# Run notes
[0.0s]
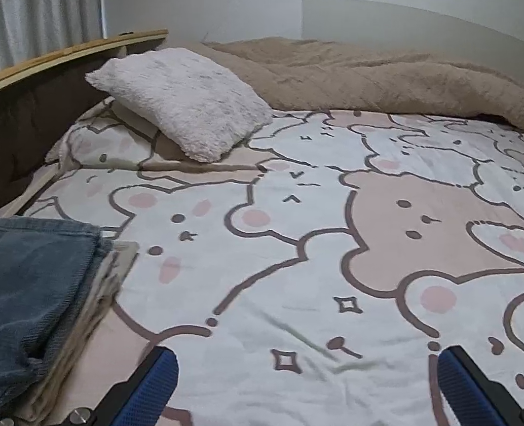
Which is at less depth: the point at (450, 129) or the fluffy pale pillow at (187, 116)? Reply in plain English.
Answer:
Going with the fluffy pale pillow at (187, 116).
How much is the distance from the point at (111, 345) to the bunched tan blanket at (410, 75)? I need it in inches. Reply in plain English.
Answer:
40.6 inches
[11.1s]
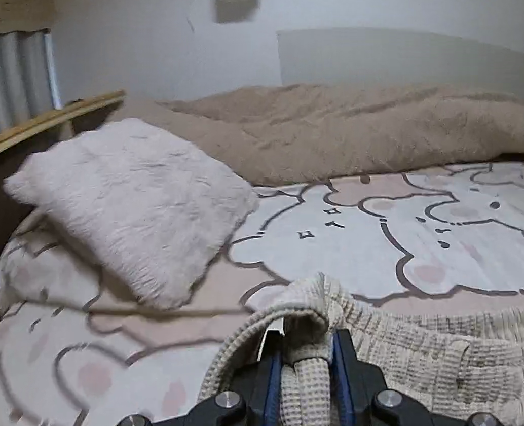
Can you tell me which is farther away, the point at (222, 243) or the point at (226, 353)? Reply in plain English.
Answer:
It's the point at (222, 243).
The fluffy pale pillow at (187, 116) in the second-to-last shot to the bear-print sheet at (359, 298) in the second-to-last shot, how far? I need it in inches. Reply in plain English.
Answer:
Roughly 19.3 inches.
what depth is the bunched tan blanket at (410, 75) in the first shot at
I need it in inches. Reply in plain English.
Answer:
Close to 33.6 inches.
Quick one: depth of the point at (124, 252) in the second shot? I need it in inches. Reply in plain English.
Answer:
15.7 inches or so.
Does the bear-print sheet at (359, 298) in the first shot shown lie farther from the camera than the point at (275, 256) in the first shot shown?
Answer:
No
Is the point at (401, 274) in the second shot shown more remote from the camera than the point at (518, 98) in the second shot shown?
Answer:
No
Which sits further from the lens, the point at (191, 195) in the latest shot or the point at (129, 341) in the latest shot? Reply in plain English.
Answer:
The point at (191, 195) in the latest shot, by depth.
